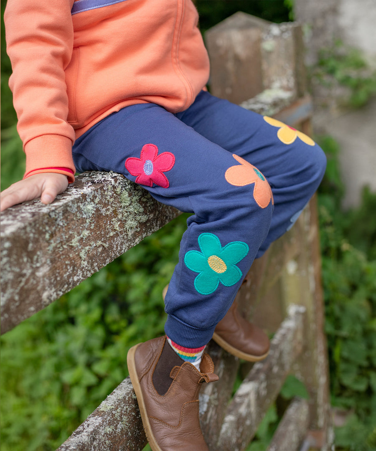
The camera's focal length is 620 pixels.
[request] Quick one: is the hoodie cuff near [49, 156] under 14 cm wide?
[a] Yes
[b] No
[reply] a
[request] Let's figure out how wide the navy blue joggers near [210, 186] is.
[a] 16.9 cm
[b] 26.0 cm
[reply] b
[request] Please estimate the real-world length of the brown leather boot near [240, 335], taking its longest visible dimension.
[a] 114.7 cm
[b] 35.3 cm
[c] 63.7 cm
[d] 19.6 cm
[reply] d
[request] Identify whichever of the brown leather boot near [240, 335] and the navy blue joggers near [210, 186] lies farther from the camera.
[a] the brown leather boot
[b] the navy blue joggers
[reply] a
